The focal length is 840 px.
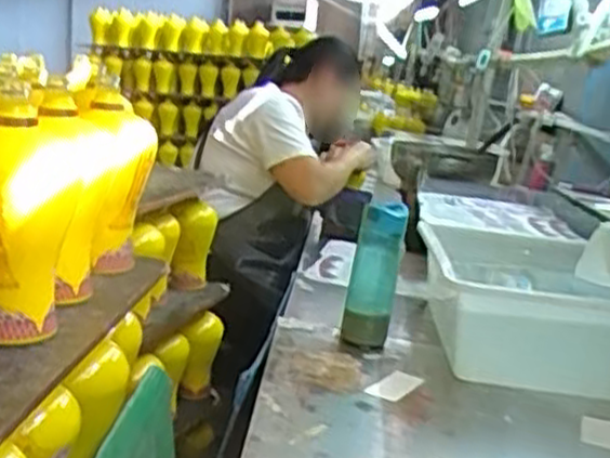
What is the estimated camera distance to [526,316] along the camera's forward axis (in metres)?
1.11

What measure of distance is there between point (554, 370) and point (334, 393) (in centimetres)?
32.0

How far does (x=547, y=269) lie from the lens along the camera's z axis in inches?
52.82

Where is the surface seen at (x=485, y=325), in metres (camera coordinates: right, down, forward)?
(0.247, 0.132, 1.155)

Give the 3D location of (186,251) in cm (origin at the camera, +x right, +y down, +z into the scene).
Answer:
(-21.4, 4.1, 151.6)

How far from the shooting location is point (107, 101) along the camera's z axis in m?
0.81

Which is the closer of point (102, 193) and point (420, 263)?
point (102, 193)

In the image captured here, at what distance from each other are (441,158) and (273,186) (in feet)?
1.37

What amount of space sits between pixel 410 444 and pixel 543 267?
52.0 centimetres

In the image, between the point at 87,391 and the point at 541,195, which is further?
the point at 541,195

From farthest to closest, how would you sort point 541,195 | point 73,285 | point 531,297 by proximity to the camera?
point 541,195
point 531,297
point 73,285

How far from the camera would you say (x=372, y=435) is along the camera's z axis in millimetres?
952

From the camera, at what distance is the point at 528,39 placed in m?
1.48

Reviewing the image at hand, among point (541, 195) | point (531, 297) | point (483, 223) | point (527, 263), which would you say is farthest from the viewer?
point (541, 195)

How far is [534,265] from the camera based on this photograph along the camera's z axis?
1375 mm

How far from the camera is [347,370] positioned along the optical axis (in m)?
1.13

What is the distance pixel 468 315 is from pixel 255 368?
29.8 centimetres

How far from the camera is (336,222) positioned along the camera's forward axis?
5.894 feet

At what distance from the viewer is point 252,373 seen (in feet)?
3.48

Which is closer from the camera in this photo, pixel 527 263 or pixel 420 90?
pixel 527 263

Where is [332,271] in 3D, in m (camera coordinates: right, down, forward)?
(0.053, 0.081, 1.616)

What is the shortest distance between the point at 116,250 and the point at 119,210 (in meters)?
0.05

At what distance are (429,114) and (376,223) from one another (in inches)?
69.23
